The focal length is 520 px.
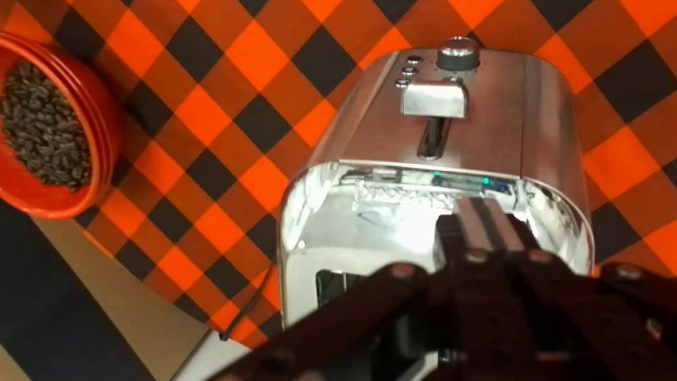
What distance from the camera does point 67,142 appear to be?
46.9 centimetres

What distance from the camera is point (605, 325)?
93mm

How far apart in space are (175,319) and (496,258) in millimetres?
1008

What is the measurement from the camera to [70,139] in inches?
18.28

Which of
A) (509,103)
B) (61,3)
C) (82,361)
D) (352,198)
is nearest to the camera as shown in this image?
(352,198)

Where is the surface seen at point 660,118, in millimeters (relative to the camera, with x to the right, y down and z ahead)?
(213, -48, 327)

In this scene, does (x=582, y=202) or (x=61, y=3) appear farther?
(x=61, y=3)

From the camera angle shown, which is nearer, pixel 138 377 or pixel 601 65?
pixel 601 65

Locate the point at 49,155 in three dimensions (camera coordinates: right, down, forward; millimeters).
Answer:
(-258, -32, 487)

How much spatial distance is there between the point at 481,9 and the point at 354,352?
0.968 feet

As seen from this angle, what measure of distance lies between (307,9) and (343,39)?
34mm

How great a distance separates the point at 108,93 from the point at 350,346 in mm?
429

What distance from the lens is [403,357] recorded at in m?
0.12

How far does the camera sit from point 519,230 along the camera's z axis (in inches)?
5.68

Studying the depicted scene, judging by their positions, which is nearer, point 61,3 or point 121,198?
point 61,3

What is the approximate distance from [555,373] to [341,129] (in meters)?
0.20

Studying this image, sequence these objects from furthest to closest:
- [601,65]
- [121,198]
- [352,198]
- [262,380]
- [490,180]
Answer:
[121,198]
[601,65]
[352,198]
[490,180]
[262,380]

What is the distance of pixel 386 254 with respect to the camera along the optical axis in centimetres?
22.4

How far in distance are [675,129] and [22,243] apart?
0.90m

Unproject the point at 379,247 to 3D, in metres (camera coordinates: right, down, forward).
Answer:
(0.018, 0.024, 0.225)

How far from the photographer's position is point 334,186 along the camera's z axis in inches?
9.41

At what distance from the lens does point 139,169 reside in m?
0.52

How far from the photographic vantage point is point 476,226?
146 millimetres
